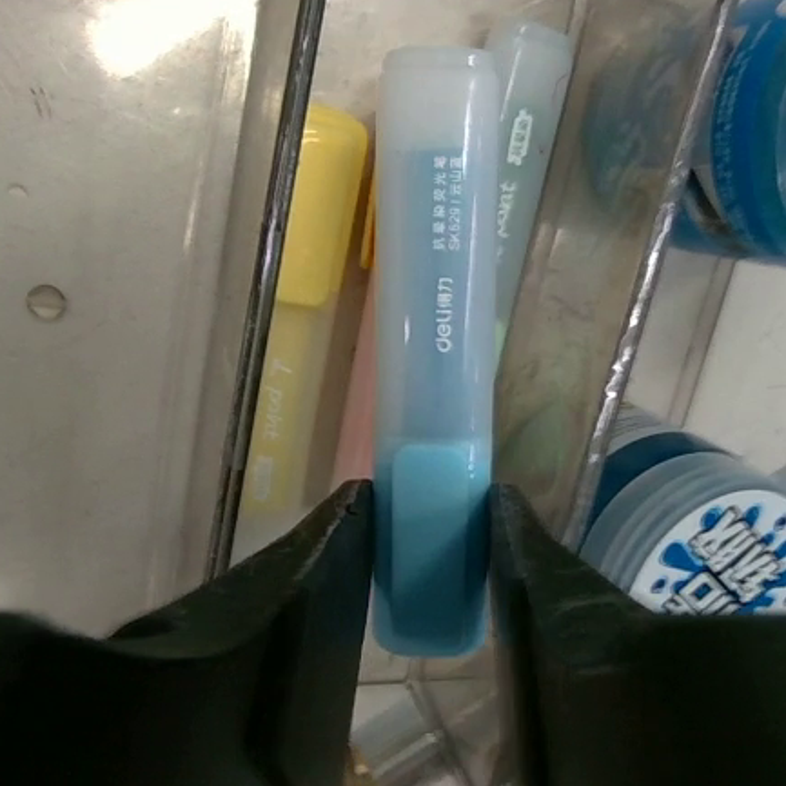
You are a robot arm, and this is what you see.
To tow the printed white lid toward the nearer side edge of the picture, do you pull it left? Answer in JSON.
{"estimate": "no"}

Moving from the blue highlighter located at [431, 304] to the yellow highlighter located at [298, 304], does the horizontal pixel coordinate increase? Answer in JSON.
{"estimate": "no"}

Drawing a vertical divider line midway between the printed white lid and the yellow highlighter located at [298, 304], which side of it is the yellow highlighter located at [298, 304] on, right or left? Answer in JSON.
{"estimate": "left"}

